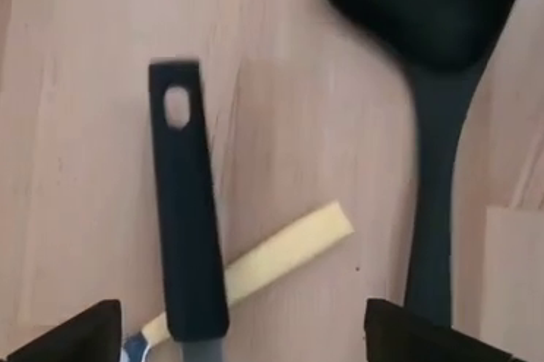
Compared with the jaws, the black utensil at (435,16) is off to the right.
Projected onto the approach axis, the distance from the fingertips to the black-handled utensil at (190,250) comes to 89 mm.
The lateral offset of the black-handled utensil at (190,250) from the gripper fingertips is 15 mm to the left.
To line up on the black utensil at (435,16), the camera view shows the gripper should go up.
